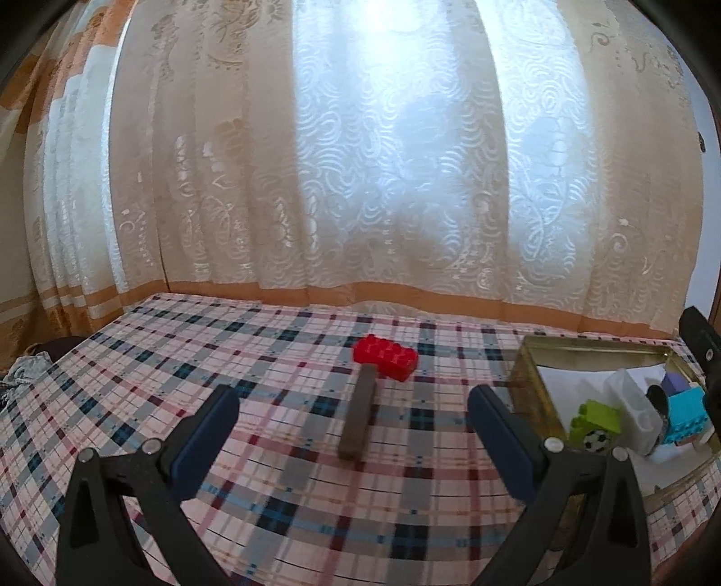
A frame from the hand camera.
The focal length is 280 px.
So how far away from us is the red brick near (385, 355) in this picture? 26.6 centimeters
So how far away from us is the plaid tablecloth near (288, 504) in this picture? 14.2 centimeters
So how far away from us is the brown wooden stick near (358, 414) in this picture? 19.3 centimeters
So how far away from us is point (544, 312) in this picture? 33.4 centimeters
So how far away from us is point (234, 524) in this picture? 12.1 centimeters
